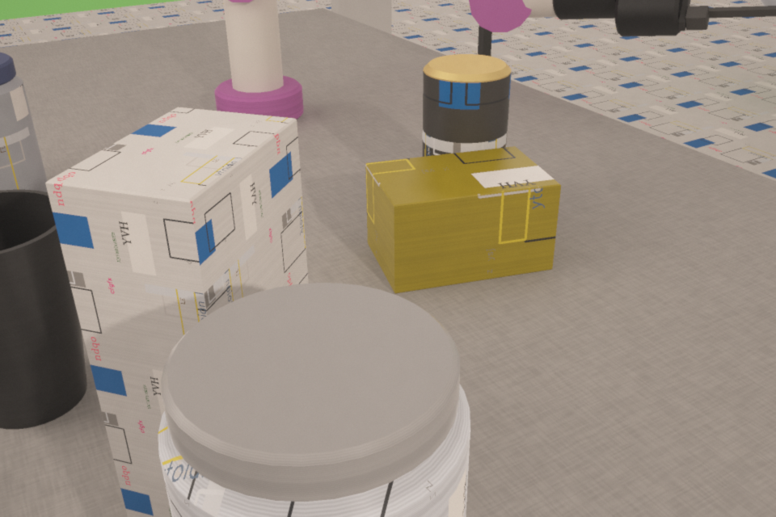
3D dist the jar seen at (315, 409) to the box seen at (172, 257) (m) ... 0.108
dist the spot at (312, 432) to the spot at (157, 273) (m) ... 0.122
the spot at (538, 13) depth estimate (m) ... 0.860
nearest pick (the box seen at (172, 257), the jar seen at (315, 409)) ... jar
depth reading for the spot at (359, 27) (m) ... 1.245
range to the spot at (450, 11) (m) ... 4.356
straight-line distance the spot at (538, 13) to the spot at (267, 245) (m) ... 0.641
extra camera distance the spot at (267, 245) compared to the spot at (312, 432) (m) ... 0.140
